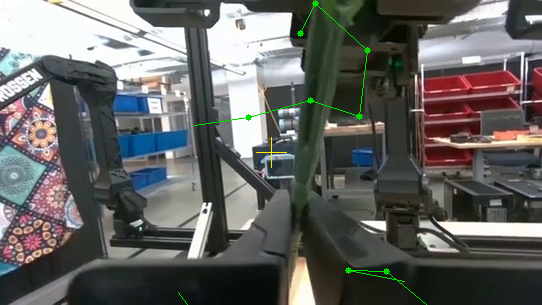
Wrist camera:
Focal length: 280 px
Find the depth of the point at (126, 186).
approximately 2.1 ft
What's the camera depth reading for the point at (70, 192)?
approximately 6.9 ft
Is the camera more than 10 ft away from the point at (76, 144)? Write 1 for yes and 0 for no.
0
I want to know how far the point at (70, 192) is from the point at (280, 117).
approximately 6.1 ft
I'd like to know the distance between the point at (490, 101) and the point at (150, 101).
approximately 14.8 ft
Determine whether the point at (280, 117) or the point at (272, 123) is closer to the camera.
the point at (280, 117)
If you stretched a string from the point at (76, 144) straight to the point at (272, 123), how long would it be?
approximately 10.0 ft
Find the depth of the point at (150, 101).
approximately 11.9 ft
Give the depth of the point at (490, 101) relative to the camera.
approximately 11.8 ft
